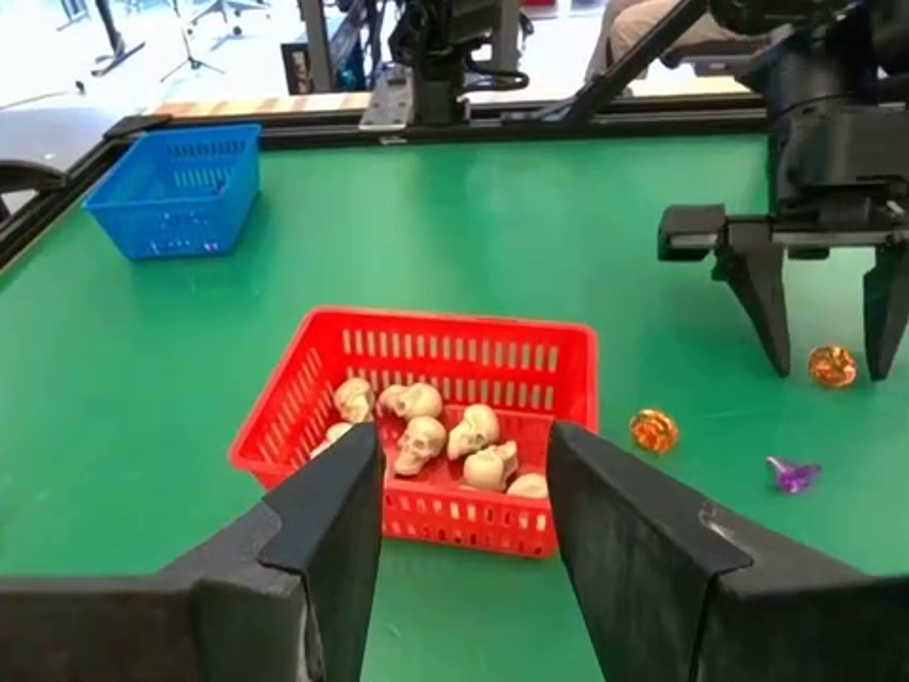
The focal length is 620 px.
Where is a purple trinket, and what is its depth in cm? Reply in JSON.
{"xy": [794, 474], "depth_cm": 28.8}
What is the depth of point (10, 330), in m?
0.429
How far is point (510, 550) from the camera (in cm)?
26.5
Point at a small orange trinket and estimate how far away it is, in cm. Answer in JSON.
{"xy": [652, 427], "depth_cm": 31.0}
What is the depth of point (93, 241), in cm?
52.8
